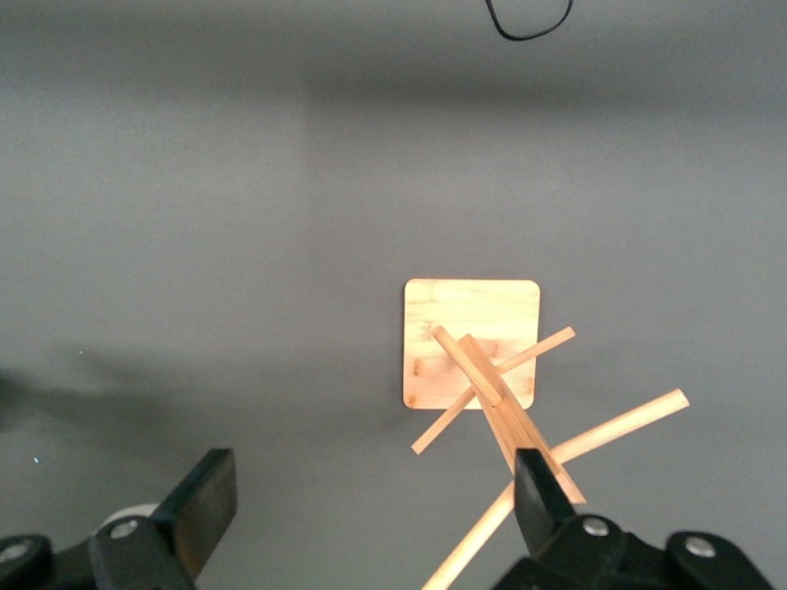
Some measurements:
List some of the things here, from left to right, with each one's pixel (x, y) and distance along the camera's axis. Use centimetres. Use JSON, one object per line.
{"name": "wooden stick", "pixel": [448, 572], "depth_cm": 26.3}
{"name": "wooden stick", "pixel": [454, 409], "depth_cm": 44.5}
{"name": "wooden stick", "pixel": [485, 386], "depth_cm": 35.3}
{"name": "square wooden board", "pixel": [502, 315], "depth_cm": 57.3}
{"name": "wooden stick", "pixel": [674, 401], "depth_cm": 24.8}

